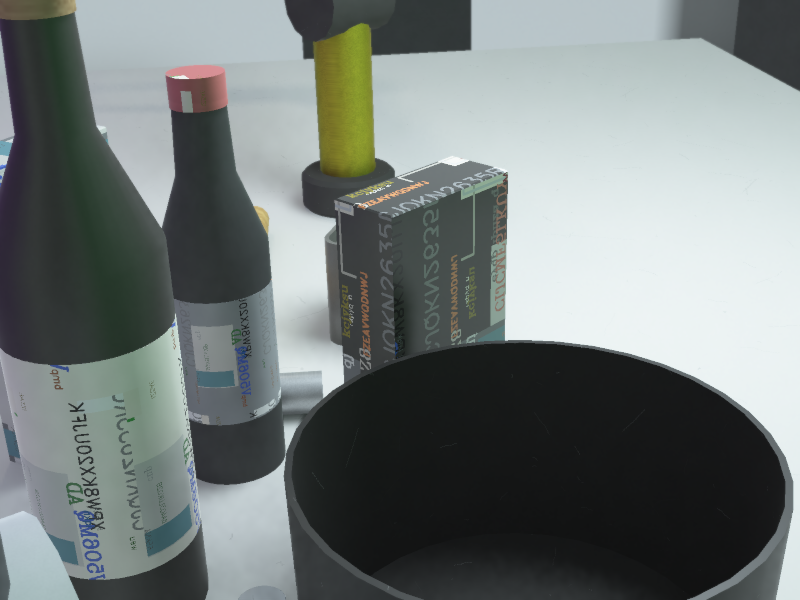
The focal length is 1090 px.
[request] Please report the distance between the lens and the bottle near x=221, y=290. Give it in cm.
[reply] 57.1 centimeters
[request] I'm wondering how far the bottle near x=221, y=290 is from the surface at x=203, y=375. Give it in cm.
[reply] 5.3 centimeters
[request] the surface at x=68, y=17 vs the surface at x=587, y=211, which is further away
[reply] the surface at x=587, y=211
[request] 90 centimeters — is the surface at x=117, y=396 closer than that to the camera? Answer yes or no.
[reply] yes
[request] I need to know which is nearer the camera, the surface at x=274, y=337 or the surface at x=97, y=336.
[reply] the surface at x=97, y=336
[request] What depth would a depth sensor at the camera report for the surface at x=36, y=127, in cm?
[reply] 42.3 centimeters
